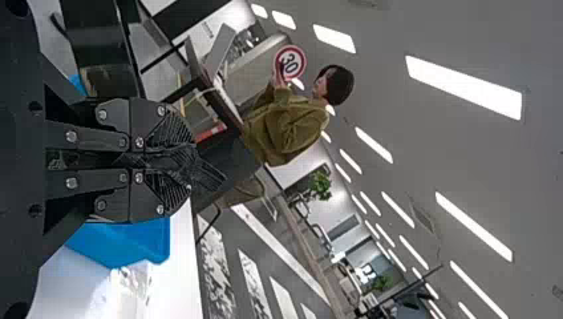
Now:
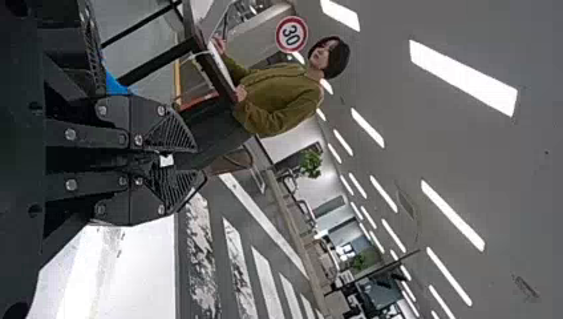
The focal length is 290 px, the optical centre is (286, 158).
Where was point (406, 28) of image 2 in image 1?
[403, 45]
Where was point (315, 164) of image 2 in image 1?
[325, 185]
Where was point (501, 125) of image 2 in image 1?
[509, 129]
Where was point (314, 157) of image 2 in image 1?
[323, 179]
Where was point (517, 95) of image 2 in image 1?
[521, 98]
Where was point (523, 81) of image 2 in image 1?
[526, 83]
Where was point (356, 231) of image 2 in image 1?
[374, 251]
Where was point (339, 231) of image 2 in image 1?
[356, 253]
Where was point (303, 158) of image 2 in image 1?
[312, 181]
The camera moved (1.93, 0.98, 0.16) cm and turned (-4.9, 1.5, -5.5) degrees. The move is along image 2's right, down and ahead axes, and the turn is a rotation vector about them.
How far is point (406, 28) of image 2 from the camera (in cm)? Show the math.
Match in image 1: (403, 45)
Lens distortion: small
Corrected for the turn = (403, 45) rotated by (4.9, -1.5, 5.5) degrees = (410, 29)
Shift in x = 410 - 406 = 4 px, too small to triangulate
Estimated depth: about 332.2 cm
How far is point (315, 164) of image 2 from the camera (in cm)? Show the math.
Match in image 1: (325, 185)
Lens distortion: small
Corrected for the turn = (325, 185) rotated by (4.9, -1.5, 5.5) degrees = (316, 163)
Shift in x = 316 - 315 = 1 px, too small to triangulate
Estimated depth: about 798.7 cm
